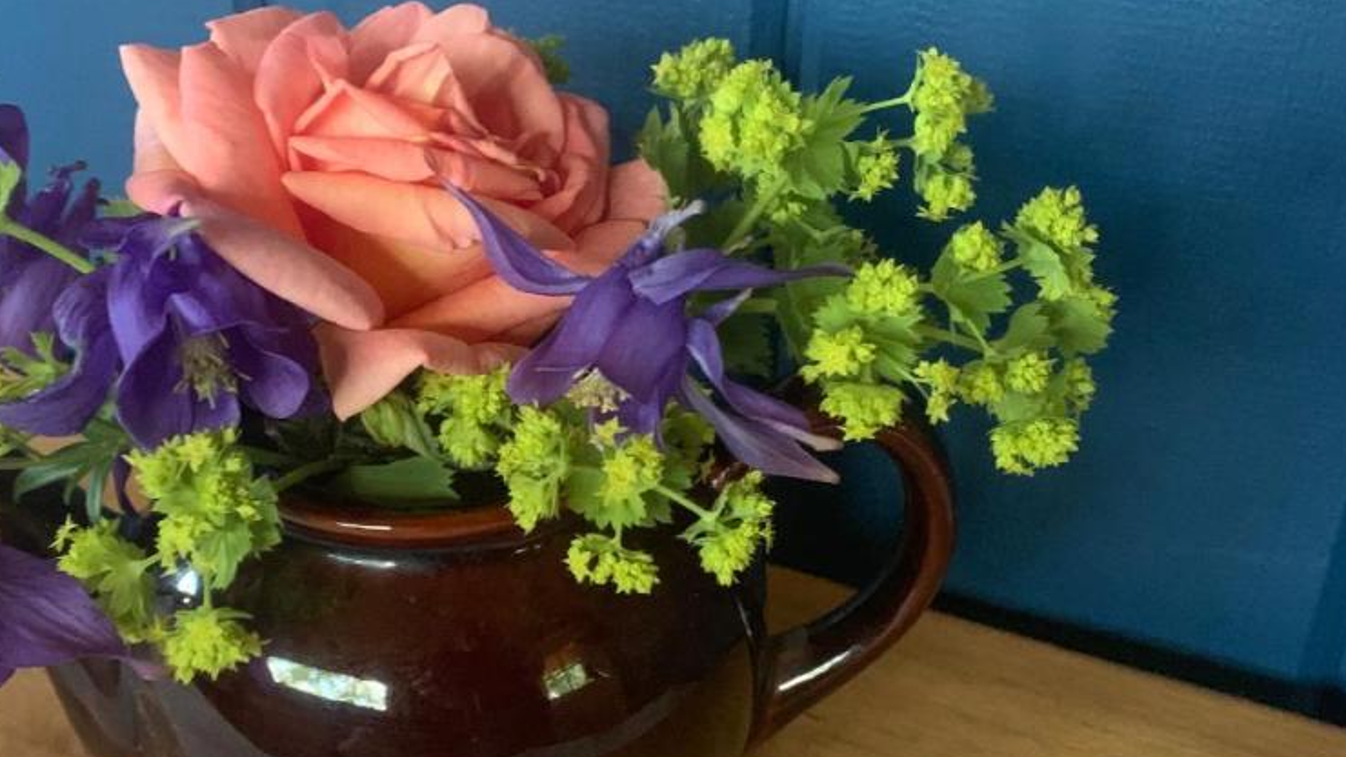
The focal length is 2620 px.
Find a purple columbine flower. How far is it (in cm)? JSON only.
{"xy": [653, 339], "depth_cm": 44.0}
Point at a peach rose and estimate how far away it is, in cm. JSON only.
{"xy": [381, 179], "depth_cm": 47.0}
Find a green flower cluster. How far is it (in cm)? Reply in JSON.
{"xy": [886, 306], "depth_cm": 47.6}
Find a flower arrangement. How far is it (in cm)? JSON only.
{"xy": [390, 332], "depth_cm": 46.2}
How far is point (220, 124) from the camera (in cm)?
47.3
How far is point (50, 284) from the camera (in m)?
0.467
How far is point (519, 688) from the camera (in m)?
0.485
